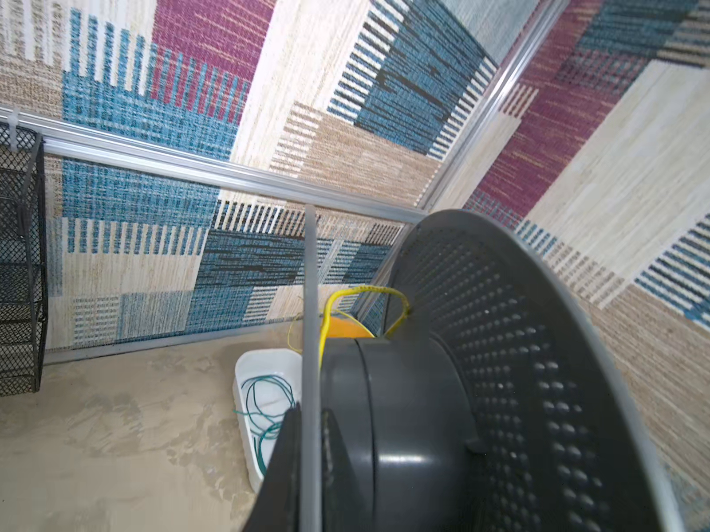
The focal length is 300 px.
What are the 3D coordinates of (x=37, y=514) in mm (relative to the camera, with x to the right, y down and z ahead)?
(-396, 293, 328)

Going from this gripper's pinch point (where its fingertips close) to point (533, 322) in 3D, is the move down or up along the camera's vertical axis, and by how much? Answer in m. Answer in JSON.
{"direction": "up", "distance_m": 0.032}

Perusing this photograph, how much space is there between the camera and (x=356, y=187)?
68.4 cm

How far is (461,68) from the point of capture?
64.0cm

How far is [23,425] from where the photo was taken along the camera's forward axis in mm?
372

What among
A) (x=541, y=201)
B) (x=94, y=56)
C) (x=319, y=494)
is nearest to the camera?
(x=319, y=494)

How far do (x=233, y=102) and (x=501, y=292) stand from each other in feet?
1.469

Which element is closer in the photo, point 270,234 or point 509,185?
point 270,234

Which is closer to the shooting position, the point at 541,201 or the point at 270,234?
the point at 270,234

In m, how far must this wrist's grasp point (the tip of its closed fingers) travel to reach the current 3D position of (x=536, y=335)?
0.076

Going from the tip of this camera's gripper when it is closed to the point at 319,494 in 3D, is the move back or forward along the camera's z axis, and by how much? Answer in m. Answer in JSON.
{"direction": "back", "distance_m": 0.030}

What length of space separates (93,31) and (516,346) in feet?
1.527

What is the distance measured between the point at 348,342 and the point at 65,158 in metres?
0.451

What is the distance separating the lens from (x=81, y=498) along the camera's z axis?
1.179 ft

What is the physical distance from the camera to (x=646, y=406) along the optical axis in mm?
599

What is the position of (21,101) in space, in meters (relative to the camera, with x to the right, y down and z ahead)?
(-0.376, -0.174, 0.280)

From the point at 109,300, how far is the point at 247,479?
15.04 inches

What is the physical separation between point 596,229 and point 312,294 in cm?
71.8

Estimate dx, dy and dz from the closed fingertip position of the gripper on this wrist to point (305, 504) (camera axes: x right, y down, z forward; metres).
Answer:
(0.004, -0.002, -0.032)

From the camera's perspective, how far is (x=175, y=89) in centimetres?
36.3

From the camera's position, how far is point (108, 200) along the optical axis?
399 mm

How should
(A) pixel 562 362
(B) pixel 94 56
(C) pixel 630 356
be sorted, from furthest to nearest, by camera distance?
(C) pixel 630 356 > (B) pixel 94 56 > (A) pixel 562 362

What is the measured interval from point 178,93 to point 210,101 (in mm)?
43

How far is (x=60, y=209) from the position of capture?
0.366 meters

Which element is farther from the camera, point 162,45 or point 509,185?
point 509,185

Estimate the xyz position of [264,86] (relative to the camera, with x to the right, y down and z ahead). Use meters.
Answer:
(-0.138, -0.254, 0.428)

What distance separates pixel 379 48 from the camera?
49.7 centimetres
